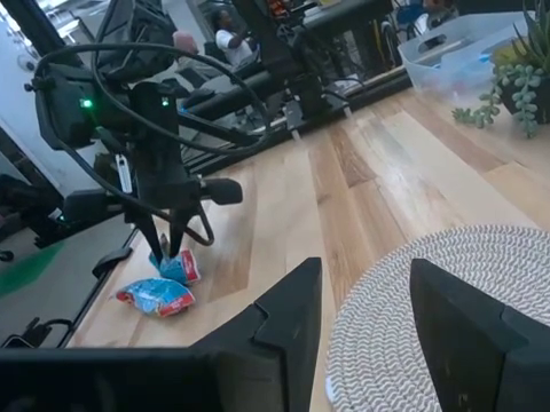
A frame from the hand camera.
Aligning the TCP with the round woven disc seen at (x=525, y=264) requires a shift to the right.
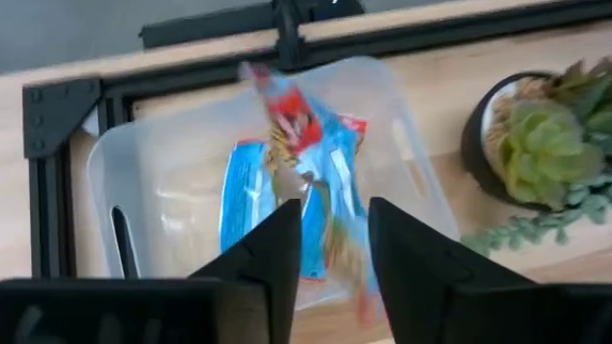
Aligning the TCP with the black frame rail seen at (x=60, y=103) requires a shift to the left.
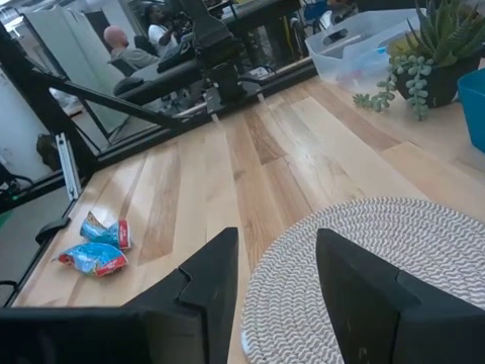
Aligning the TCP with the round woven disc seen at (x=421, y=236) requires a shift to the right.
